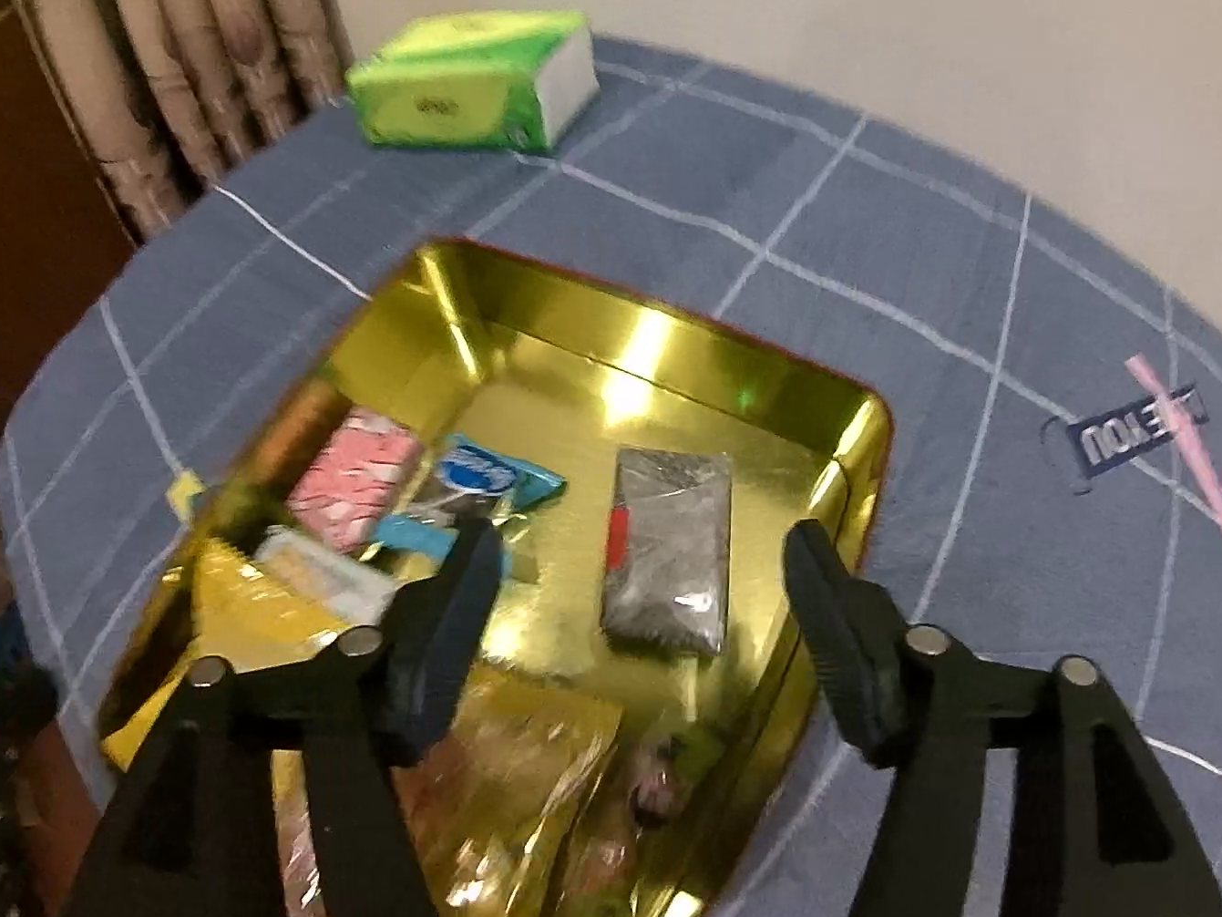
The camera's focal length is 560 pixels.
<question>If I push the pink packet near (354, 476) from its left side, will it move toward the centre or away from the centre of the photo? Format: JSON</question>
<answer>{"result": "toward the centre"}</answer>
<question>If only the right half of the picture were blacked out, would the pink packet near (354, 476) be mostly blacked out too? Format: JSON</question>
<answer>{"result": "no"}</answer>
